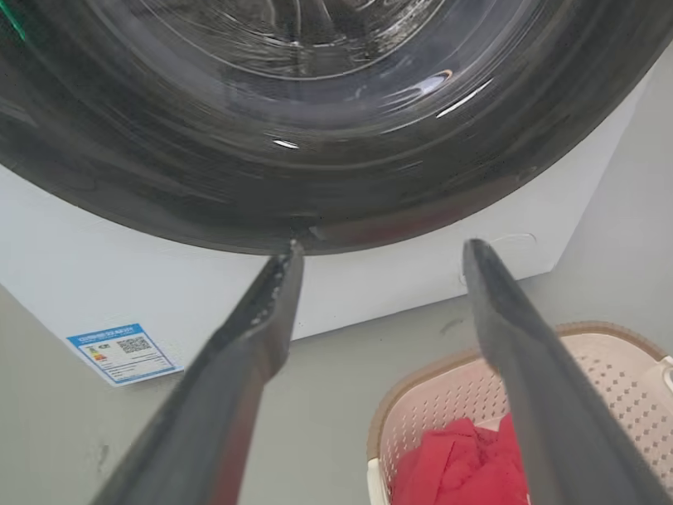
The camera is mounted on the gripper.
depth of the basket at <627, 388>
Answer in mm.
389
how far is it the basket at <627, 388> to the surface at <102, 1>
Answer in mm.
542
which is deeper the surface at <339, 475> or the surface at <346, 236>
surface at <339, 475>
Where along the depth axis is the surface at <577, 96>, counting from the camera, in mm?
288
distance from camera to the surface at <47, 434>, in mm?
558
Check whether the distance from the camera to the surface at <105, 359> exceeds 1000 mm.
Nope
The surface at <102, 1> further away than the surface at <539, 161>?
Nope
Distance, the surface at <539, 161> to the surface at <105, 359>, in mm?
506
